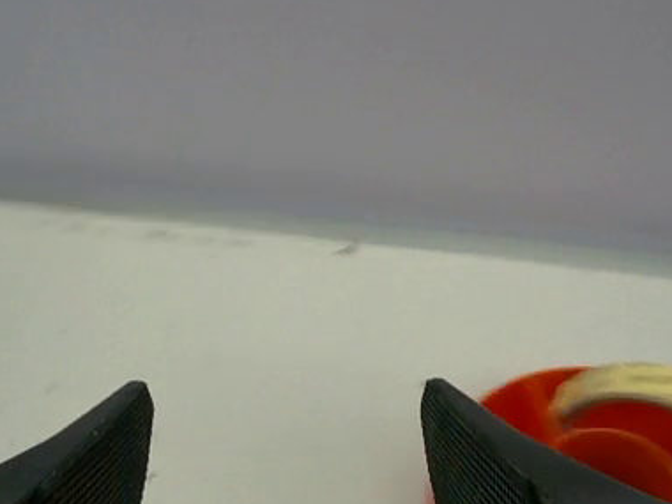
lens-to-surface at (412, 483) distance (millimetres) ... 414
far object the surface at (41, 451) vs the surface at (4, 345) ... surface at (4, 345)
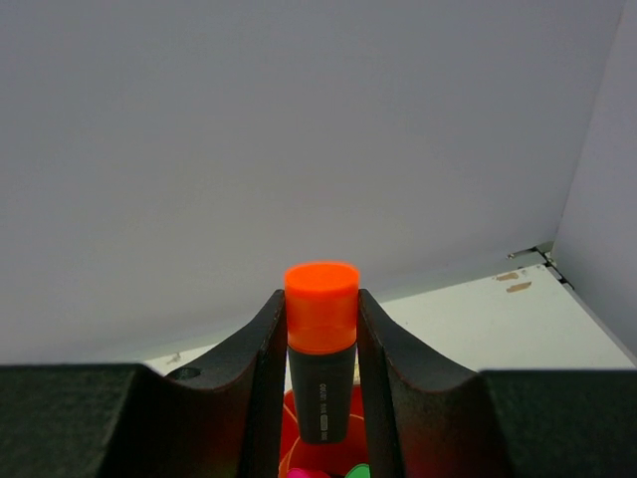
lens-to-surface at (617, 142) distance (millimetres) ... 370
far object the highlighter at pixel (320, 359) vs the surface at (500, 328) ... surface at (500, 328)
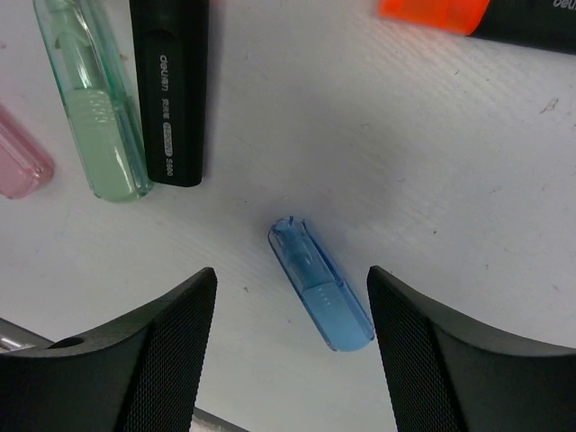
lens-to-surface at (163, 391) distance (millimetres) ... 87
far object the surface at (364, 19) vs the surface at (367, 202) ... surface at (367, 202)
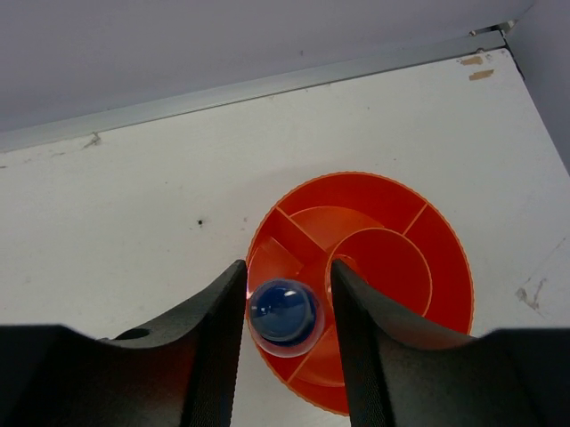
lens-to-surface at (458, 365) distance (millimetres) ... 45
far object the surface at (437, 115) vs the round orange tub at pixel (445, 240) ... surface at (437, 115)
